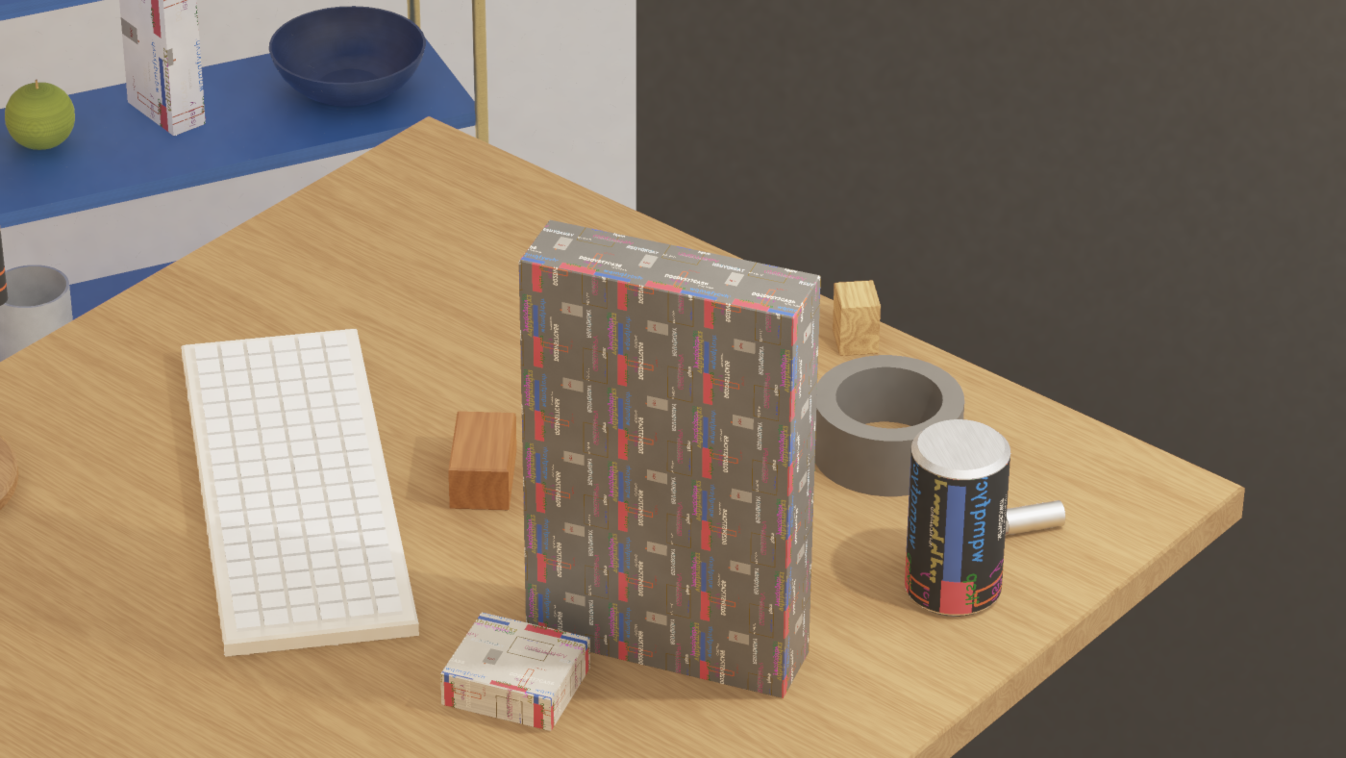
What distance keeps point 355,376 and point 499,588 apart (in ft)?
0.850

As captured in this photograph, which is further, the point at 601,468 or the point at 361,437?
the point at 361,437

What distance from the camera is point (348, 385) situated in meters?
2.885

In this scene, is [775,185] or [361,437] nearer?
[361,437]

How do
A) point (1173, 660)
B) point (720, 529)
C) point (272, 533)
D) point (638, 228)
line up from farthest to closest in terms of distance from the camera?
point (1173, 660) → point (638, 228) → point (272, 533) → point (720, 529)

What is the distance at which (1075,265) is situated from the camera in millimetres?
3214

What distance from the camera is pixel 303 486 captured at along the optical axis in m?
2.783

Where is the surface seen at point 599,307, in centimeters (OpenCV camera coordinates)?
(-4.6, -4.5, 249.8)

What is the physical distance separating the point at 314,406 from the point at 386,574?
20.8 centimetres

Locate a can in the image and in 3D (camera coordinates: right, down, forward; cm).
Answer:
[957,517], at (18.8, 9.2, 264.1)

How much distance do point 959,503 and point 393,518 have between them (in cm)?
40.2

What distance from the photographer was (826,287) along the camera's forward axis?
341.9cm

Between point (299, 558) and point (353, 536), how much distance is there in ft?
0.142

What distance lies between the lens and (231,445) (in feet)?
9.260

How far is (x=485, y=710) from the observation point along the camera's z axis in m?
2.601

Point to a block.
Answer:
[483,461]

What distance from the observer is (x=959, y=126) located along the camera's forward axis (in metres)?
3.230

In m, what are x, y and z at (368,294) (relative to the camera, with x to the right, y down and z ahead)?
(-0.230, -0.064, 3.014)

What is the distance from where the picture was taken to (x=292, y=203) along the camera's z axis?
3120 millimetres
